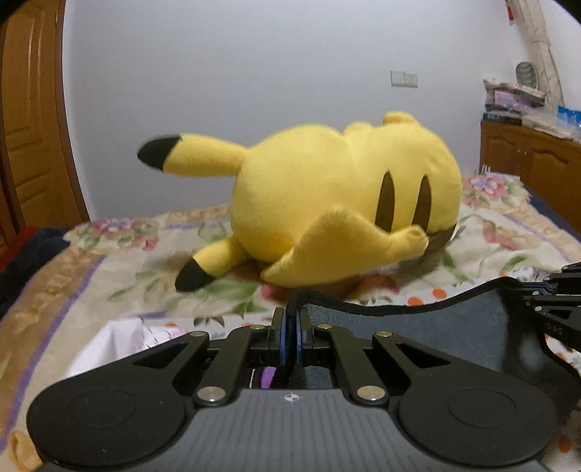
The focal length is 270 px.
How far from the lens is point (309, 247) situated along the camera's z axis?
0.303 metres

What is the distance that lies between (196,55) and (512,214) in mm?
1525

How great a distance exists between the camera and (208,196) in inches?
56.78

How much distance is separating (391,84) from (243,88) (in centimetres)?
80.2

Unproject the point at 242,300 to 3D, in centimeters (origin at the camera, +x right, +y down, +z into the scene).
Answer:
(-7.3, 6.9, 37.3)

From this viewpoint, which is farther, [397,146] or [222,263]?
[222,263]

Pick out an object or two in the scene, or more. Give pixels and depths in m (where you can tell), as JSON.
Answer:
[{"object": "floral bedspread", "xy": [109, 261], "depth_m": 0.470}, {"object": "big yellow plush toy", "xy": [327, 203]}, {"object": "wooden door", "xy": [29, 127]}, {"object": "dark grey towel", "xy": [418, 327]}, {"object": "wooden cabinet", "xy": [530, 163]}]

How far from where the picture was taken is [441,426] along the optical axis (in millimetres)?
43

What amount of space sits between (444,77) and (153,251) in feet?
5.672

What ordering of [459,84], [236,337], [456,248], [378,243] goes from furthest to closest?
[459,84], [456,248], [378,243], [236,337]

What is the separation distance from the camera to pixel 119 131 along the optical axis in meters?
1.190

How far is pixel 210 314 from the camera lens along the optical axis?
34.3 centimetres

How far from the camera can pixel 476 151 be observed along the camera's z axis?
141.1cm

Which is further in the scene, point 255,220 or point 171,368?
point 255,220

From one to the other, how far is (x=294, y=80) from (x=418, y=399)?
1.460m

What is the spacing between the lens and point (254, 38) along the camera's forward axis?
105.7cm

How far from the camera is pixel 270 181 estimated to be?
1.136ft

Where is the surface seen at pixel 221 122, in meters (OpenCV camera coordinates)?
(-0.378, -0.674, 1.261)
